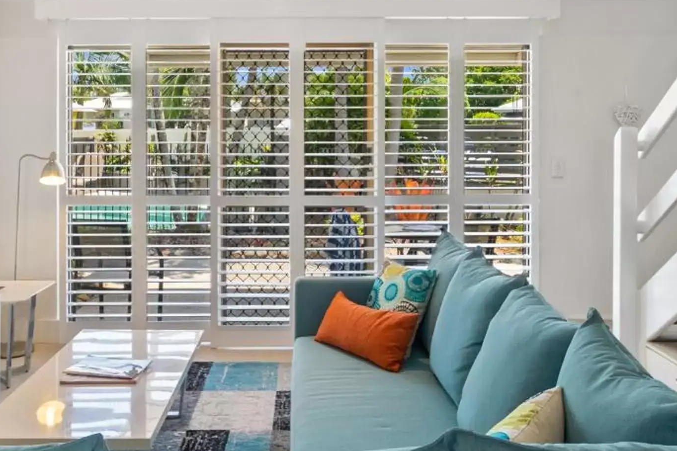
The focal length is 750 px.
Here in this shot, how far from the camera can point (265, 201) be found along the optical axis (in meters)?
4.86

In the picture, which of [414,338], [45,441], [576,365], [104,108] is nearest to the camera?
[576,365]

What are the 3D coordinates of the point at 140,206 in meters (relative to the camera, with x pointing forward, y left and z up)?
(4.84, 1.31, 0.13)

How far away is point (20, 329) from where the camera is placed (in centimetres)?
477

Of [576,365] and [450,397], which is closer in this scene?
[576,365]

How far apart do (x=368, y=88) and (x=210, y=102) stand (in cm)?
103

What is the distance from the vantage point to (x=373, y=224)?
16.1 ft

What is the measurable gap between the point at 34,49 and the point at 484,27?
2.98 meters

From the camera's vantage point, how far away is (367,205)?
4908 mm

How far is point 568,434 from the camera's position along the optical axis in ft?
5.41

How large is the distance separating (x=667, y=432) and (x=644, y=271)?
14.0ft

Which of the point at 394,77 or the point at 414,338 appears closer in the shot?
the point at 414,338

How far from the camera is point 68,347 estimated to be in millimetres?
3370

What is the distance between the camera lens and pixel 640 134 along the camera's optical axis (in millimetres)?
3445

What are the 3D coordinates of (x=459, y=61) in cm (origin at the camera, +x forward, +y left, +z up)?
(487, -78, 108)

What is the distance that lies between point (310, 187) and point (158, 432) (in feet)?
7.12

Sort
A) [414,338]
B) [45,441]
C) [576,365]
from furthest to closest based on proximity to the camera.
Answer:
[414,338] > [45,441] > [576,365]

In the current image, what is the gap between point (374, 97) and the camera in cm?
482

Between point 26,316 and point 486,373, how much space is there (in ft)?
11.9

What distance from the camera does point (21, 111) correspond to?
4.78m

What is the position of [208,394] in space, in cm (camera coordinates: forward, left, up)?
(396, 69, -87)

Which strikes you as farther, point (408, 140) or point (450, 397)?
point (408, 140)

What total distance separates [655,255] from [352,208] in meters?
2.08
